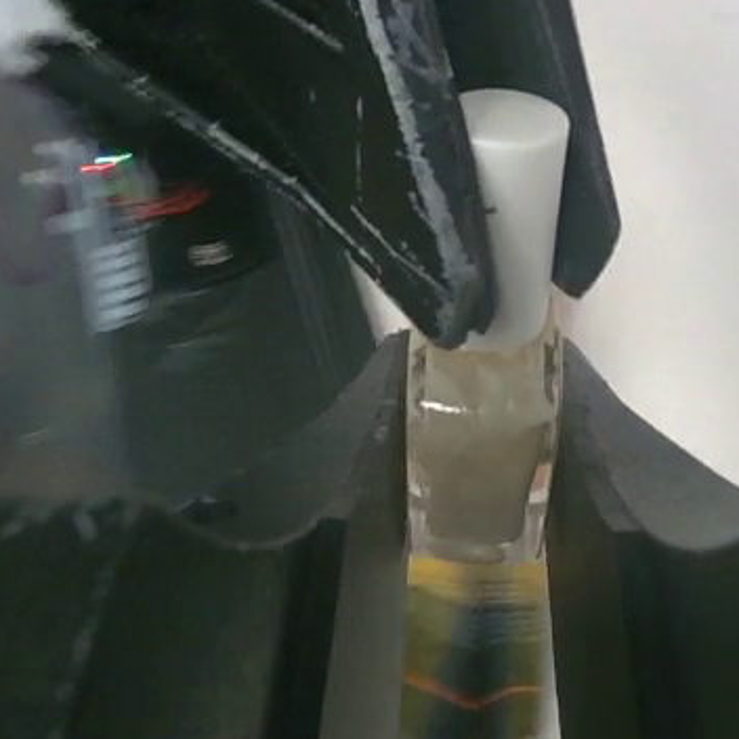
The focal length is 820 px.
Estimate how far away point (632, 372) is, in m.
0.445
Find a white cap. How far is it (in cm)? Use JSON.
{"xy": [519, 131], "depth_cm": 9.5}
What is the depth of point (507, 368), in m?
0.106
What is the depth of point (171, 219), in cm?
52.3
